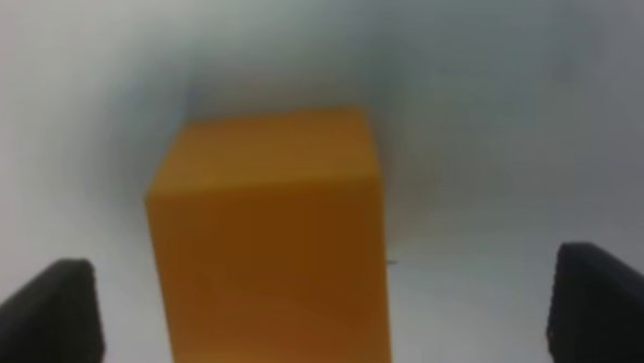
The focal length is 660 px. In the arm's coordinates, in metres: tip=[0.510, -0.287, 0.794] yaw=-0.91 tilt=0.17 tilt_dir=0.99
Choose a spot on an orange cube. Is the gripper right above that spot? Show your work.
Orange cube: at (274, 235)
Where the gripper would land: (310, 281)
Offset right in the image ≈ -0.007 m
Offset up in the image ≈ 0.009 m
Image right, in the arm's axes = (cos(yaw), sin(yaw)) = (cos(-0.91), sin(-0.91)) = (0.614, -0.790)
Image up, in the arm's axes = (-sin(yaw), cos(yaw)) = (0.790, 0.614)
Move = offset right × image right + offset up × image up = -0.007 × (0.614, -0.790) + 0.009 × (0.790, 0.614) = (0.003, 0.011) m
Goal = tip + move = (0.510, -0.287) + (0.003, 0.011) = (0.513, -0.276) m
Distance to move = √(0.003² + 0.011²) = 0.011 m
Lined up (within 0.02 m)? 0.011 < 0.02, so yes
